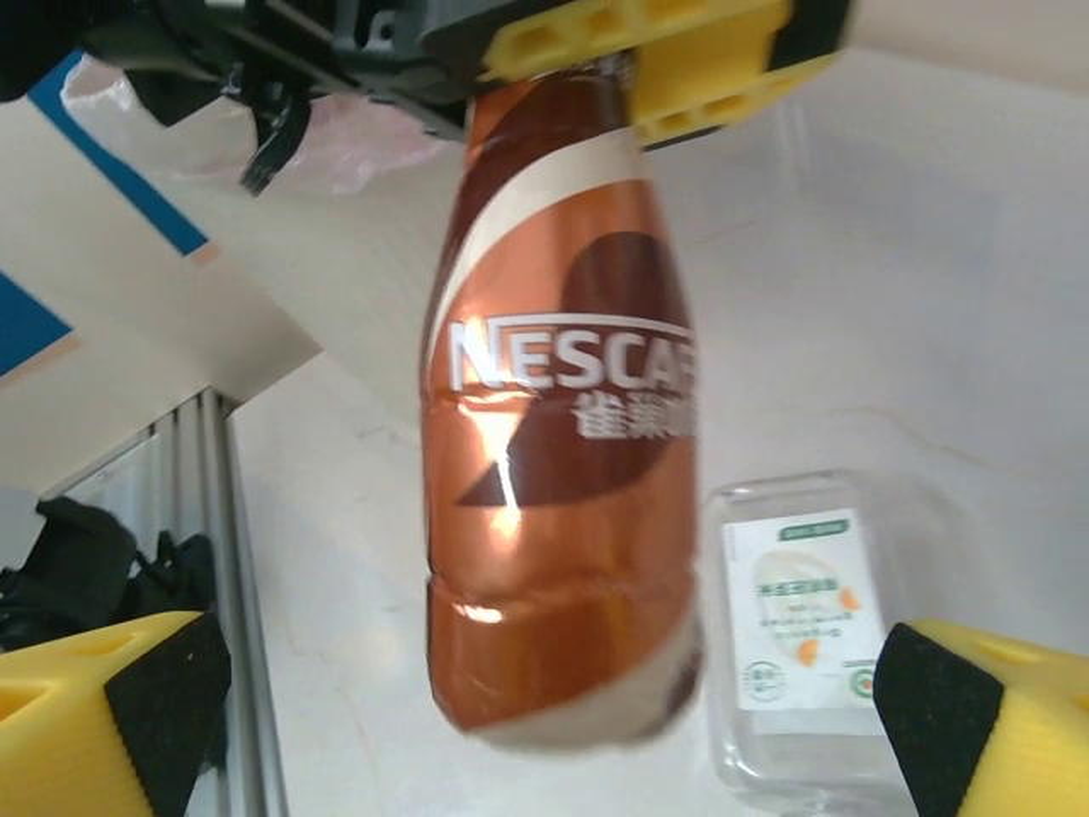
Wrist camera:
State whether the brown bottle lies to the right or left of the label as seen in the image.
Left
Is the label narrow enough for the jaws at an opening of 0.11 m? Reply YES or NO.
YES
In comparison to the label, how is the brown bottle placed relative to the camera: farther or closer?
Closer
